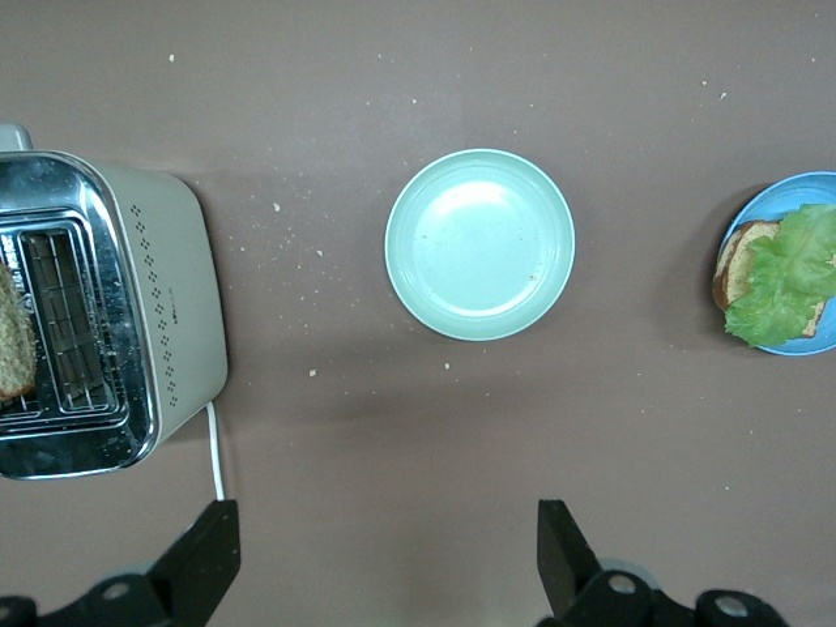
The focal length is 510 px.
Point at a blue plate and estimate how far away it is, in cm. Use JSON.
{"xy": [480, 231], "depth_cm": 54.1}
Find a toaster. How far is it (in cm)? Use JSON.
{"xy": [106, 254], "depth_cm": 36.3}
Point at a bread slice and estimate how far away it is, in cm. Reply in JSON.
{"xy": [18, 358], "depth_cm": 37.7}
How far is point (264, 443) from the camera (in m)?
0.59
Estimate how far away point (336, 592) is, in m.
0.62
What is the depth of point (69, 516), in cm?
59.6
